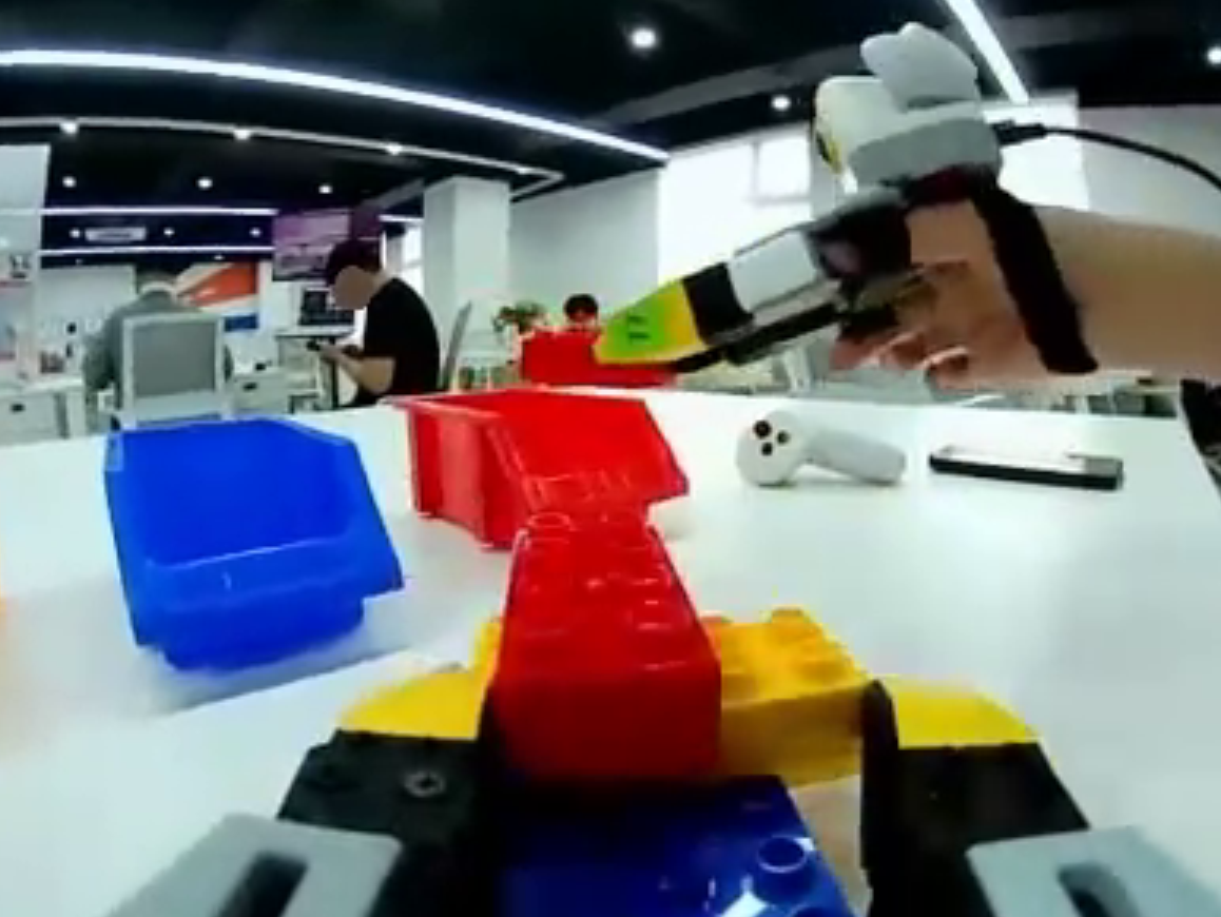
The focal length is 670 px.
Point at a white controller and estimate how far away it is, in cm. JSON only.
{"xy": [779, 444], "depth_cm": 50.3}
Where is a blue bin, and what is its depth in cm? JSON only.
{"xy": [210, 596], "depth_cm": 18.6}
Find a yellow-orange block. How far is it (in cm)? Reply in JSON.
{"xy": [792, 684], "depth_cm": 10.5}
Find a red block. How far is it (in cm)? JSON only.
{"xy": [608, 665], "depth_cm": 9.6}
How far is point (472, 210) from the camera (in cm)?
588.9
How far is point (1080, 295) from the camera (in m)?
0.22
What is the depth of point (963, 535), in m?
0.36
